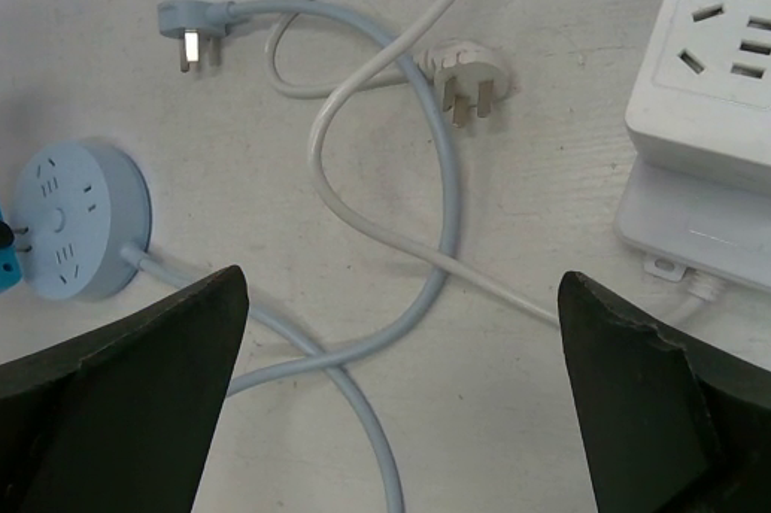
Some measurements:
the white power strip at [761, 215] or the plug at [470, 73] nearer to camera
Options: the white power strip | the plug
the white power strip
From this photo, how wide is the plug at [470, 73]?
Options: 0.009 m | 0.005 m | 0.017 m | 0.033 m
0.033 m
